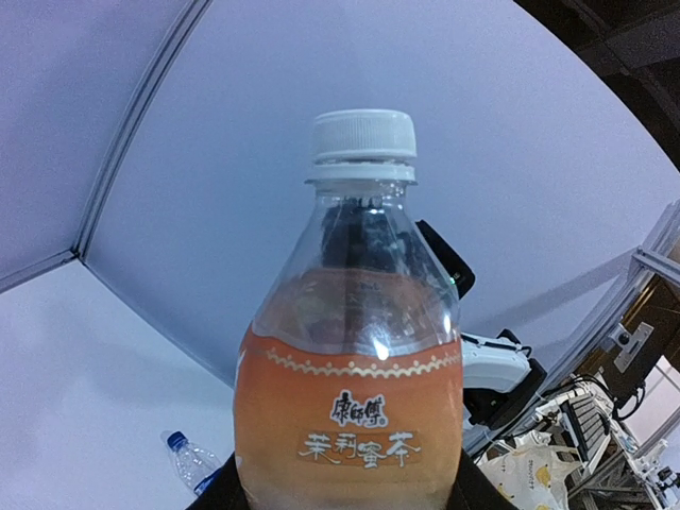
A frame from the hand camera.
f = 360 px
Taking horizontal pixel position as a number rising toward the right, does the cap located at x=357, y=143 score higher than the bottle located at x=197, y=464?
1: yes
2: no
1

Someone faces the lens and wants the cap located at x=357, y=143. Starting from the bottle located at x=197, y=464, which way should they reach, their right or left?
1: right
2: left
2

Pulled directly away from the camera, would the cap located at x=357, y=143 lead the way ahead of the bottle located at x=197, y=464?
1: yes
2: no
2

